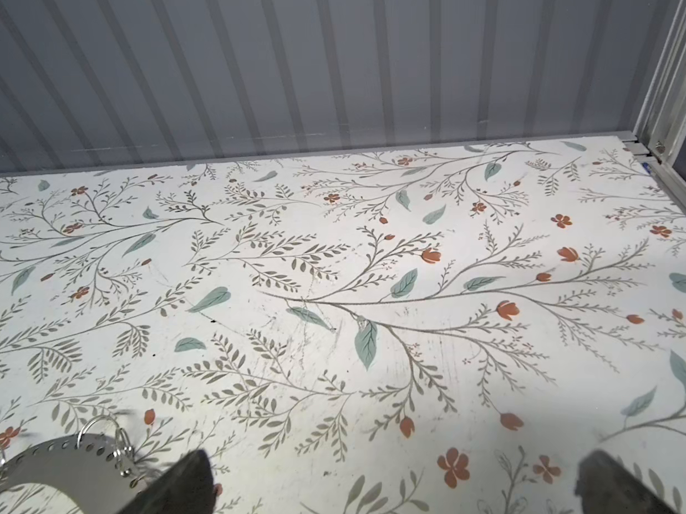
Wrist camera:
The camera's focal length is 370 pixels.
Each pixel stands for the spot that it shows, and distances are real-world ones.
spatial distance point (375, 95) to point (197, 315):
30 cm.
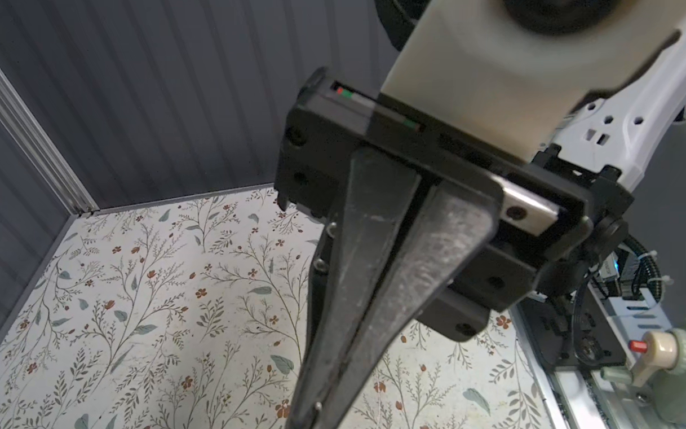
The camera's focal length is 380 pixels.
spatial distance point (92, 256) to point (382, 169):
66 cm.
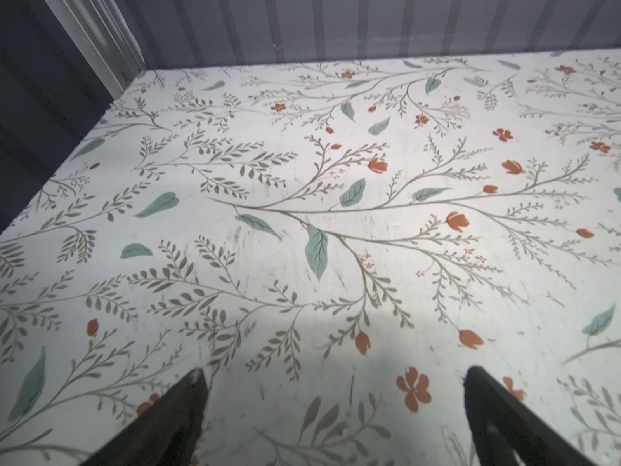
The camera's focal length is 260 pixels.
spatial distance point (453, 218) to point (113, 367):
22 cm.
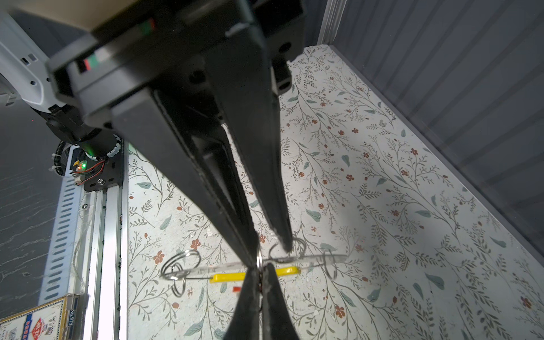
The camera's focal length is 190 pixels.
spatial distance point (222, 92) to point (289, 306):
34 cm.
